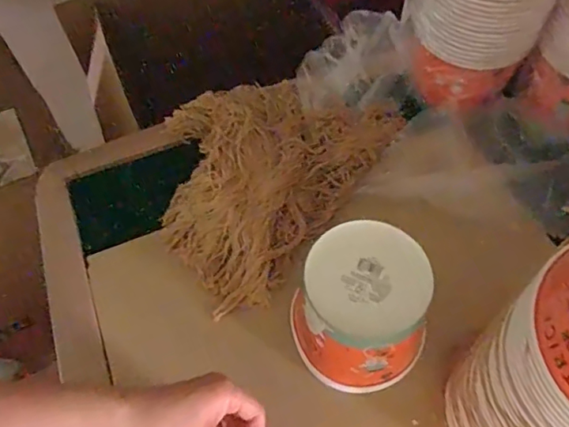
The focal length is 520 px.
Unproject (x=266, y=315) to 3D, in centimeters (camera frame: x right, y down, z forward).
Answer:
(-2.3, 13.1, 66.3)

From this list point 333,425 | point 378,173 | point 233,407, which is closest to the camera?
point 233,407

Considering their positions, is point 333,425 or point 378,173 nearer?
point 333,425

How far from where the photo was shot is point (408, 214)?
71.9cm

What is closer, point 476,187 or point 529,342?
point 529,342

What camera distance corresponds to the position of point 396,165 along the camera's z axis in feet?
2.48

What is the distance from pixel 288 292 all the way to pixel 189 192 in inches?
7.76

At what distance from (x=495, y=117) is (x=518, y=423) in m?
0.47

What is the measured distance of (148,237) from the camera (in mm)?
715

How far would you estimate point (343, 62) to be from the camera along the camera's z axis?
82.8 cm

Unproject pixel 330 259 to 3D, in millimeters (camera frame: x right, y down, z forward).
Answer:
(49, 49, 544)

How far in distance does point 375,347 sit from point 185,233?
31.3cm

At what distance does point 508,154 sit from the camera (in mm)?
725

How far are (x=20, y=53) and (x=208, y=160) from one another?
2.560ft

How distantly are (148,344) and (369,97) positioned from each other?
49.2 centimetres

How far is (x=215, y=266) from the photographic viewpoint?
26.95 inches

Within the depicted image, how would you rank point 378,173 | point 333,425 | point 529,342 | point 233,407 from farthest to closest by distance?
1. point 378,173
2. point 333,425
3. point 233,407
4. point 529,342

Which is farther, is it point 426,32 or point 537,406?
point 426,32

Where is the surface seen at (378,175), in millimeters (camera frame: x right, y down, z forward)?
(137, -55, 748)

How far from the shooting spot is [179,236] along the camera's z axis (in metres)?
0.71

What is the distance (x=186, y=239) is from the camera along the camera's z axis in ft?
2.31

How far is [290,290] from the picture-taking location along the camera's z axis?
26.43 inches

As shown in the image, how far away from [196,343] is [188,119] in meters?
0.35
